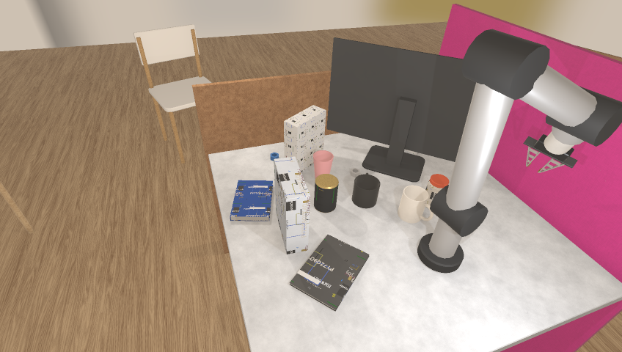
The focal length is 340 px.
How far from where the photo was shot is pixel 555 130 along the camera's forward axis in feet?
2.498

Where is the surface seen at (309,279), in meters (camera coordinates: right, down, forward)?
(-0.003, 0.271, 0.898)

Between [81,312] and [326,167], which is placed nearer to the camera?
[326,167]

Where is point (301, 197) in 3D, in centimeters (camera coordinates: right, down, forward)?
(-2.5, 5.4, 84.5)

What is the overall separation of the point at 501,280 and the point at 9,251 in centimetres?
240.1

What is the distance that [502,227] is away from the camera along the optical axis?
1082 mm

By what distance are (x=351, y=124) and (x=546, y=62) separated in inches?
30.10

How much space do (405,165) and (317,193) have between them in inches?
16.93

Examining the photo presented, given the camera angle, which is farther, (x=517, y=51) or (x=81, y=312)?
(x=81, y=312)

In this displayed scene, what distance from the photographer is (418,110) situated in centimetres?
116.6

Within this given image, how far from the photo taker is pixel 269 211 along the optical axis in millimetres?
1074

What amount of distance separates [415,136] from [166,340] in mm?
1398

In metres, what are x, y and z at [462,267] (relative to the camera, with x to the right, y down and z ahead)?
(0.425, 0.256, 0.957)

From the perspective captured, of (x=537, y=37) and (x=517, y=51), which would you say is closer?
(x=517, y=51)

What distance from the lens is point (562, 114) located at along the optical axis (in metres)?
0.660

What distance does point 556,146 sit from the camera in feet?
2.614

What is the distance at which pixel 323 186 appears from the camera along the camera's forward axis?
1039 millimetres

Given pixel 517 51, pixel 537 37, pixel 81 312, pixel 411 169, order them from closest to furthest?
pixel 517 51
pixel 537 37
pixel 411 169
pixel 81 312

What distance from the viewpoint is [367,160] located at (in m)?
1.326

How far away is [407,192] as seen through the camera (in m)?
1.096

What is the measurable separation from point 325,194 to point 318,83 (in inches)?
24.87

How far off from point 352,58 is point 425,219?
23.03 inches

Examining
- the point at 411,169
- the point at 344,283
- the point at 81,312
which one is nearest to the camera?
the point at 344,283
